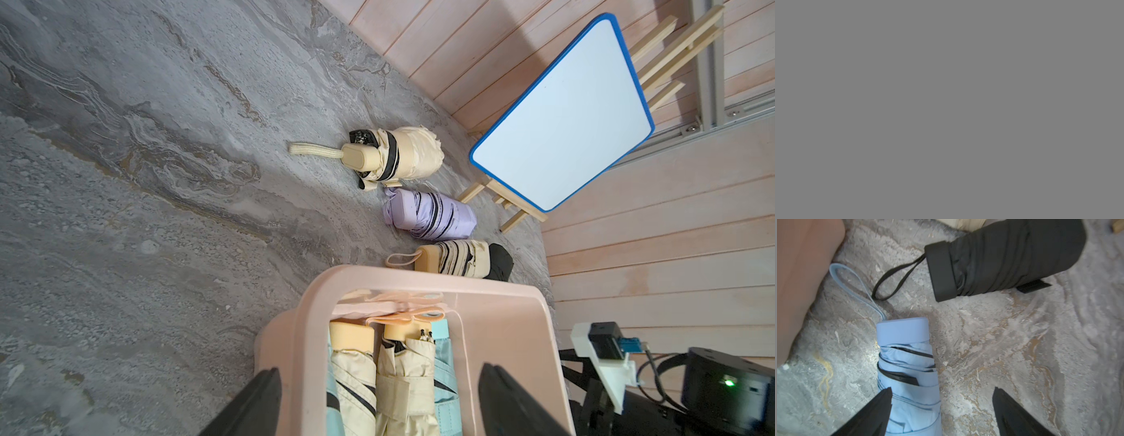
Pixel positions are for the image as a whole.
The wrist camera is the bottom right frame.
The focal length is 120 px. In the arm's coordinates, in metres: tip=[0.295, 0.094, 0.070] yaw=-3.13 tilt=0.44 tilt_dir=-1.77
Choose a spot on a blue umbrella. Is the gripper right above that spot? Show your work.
Blue umbrella: pixel (908, 369)
Where the gripper would land: (940, 367)
Gap right in the picture ≈ -0.032 m
Gap up in the picture ≈ 0.011 m
Picture right, in the arm's axes = (cos(yaw), sin(yaw)) = (cos(-3.13), sin(-3.13)) = (-1.000, -0.012)
Picture up, in the arm's axes = (-sin(yaw), cos(yaw)) = (0.012, -1.000)
Move = gap right × picture right + gap up × picture up = -0.032 × (-1.000, -0.012) + 0.011 × (0.012, -1.000) = (0.032, -0.011) m
New position = tip + move = (0.295, 0.094) + (0.032, -0.011) = (0.327, 0.083) m
Length of the move = √(0.032² + (-0.011)²) = 0.034 m
Lined up (within 0.02 m)? 0.034 ≥ 0.02, so no
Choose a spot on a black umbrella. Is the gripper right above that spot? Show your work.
Black umbrella: pixel (1011, 256)
Where the gripper would land: (940, 367)
Gap right in the picture ≈ 0.067 m
Gap up in the picture ≈ 0.113 m
Picture right, in the arm's axes = (cos(yaw), sin(yaw)) = (cos(-3.13), sin(-3.13)) = (-1.000, -0.012)
Picture up, in the arm's axes = (-sin(yaw), cos(yaw)) = (0.012, -1.000)
Move = gap right × picture right + gap up × picture up = 0.067 × (-1.000, -0.012) + 0.113 × (0.012, -1.000) = (-0.066, -0.114) m
New position = tip + move = (0.295, 0.094) + (-0.066, -0.114) = (0.229, -0.020) m
Length of the move = √((-0.066)² + (-0.114)²) = 0.132 m
Lined up (within 0.02 m)? 0.132 ≥ 0.02, so no
